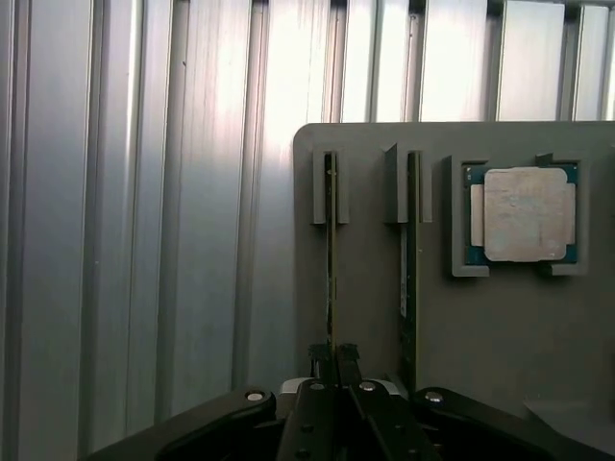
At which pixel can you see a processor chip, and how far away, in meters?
[528, 214], 0.172 meters

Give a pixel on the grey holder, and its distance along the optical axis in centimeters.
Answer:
(500, 327), 18.7 centimeters

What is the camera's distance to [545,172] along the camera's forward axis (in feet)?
0.562

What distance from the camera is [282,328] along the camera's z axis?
19.2cm

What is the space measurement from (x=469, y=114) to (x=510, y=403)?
0.485ft

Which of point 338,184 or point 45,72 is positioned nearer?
point 338,184

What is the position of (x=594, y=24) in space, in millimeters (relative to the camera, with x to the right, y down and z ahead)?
(147, -108, 192)

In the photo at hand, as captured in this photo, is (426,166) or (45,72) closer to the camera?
(426,166)

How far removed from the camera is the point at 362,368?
0.186 m

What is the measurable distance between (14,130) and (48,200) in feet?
0.130

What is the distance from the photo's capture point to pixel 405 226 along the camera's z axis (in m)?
0.174

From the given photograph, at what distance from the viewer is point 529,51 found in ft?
0.628

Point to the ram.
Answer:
(332, 260)

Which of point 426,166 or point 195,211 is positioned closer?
point 426,166

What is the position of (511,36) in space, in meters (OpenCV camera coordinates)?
(0.105, -0.102, 0.191)

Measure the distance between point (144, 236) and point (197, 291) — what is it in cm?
3.9

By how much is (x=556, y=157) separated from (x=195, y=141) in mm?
174

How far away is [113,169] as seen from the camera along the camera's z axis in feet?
0.632

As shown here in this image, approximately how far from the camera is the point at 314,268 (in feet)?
0.615

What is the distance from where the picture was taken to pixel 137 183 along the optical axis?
19.3 centimetres
